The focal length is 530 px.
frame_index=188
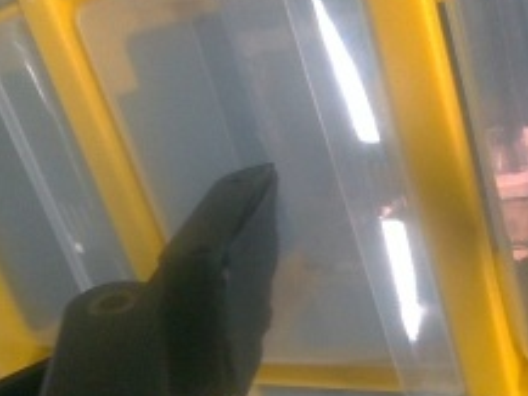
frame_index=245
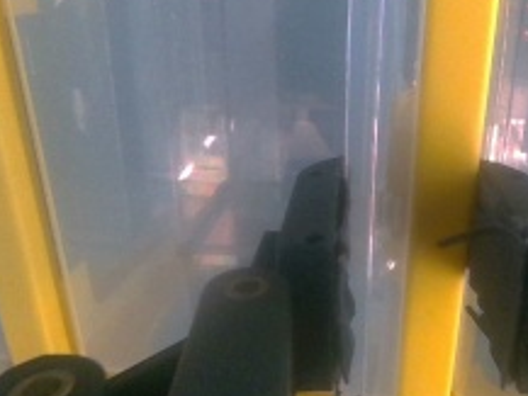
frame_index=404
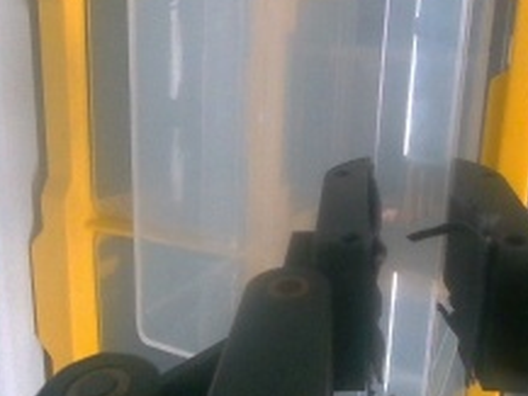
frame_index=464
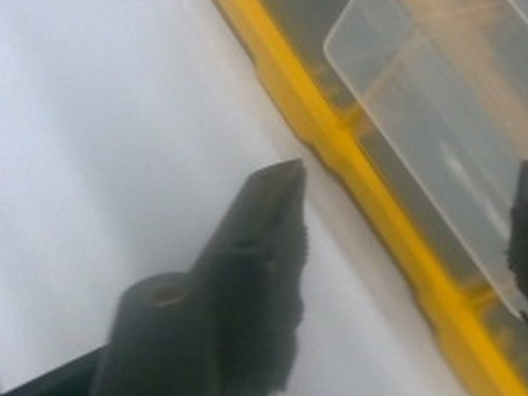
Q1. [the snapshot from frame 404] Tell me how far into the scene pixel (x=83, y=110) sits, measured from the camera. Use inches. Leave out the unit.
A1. 9.8

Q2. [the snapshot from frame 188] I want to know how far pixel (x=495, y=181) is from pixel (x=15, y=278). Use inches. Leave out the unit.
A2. 7.0

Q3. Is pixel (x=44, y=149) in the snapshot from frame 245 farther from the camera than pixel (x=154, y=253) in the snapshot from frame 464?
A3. no

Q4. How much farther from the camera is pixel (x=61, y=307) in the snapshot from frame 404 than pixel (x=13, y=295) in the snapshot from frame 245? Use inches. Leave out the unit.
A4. 6.1

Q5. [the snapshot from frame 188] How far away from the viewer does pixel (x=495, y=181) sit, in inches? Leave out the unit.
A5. 4.4

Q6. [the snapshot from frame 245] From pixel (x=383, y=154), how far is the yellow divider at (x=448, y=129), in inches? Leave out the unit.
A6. 0.4

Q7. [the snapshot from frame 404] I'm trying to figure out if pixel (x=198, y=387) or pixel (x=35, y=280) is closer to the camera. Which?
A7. pixel (x=198, y=387)

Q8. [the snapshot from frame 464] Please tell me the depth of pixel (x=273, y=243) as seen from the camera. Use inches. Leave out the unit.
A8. 3.0

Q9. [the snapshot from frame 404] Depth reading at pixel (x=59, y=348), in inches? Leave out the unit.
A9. 10.8

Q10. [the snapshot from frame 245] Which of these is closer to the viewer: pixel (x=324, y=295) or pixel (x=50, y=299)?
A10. pixel (x=324, y=295)

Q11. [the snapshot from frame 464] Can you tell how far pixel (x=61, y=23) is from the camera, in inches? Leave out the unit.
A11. 11.6

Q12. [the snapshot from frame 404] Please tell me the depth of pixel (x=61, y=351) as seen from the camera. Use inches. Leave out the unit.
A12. 10.7

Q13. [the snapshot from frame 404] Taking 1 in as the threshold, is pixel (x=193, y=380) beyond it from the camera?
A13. yes

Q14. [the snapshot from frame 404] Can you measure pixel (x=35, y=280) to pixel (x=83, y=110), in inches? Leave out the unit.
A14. 3.4

